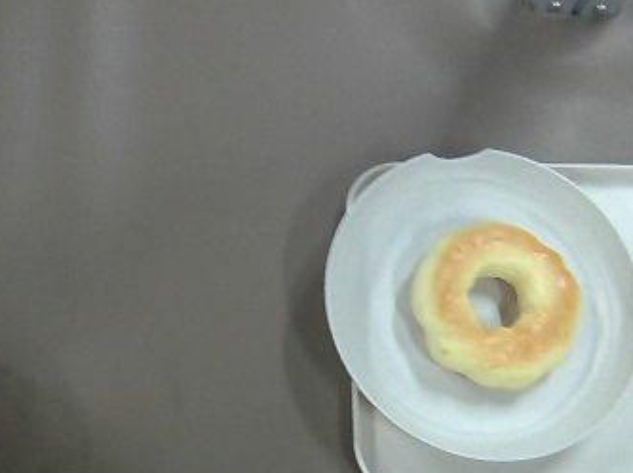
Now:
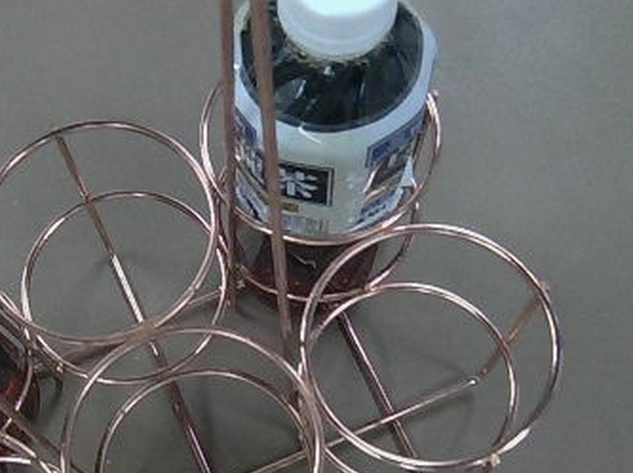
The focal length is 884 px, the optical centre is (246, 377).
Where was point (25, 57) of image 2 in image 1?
out of view
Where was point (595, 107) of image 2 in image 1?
[186, 316]
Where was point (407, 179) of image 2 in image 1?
out of view
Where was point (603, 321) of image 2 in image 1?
out of view
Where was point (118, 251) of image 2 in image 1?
out of view
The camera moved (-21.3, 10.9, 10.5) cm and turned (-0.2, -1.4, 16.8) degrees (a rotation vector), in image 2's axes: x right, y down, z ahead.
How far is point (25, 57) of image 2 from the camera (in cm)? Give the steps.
Match in image 1: out of view, so can't triangulate
Estimated depth ~ 47.2 cm
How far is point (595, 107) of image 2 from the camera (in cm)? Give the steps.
Match in image 1: (186, 316)
Lens distortion: small
With the camera's turn undone = (186, 316) rotated by (0.2, 1.4, -16.8) degrees = (192, 330)
Parallax in x = 192 - 595 = -403 px
Pixels from centre = 192 - 246 = -54 px
Depth = (focal length * move right - pixels from centre * move ahead) / parallax = (884 * (-21.3) - (-54) * 10.5) / (-403) = (-18829.2 - (-567)) / (-403) = -18262.2 / (-403) = 45.3 cm
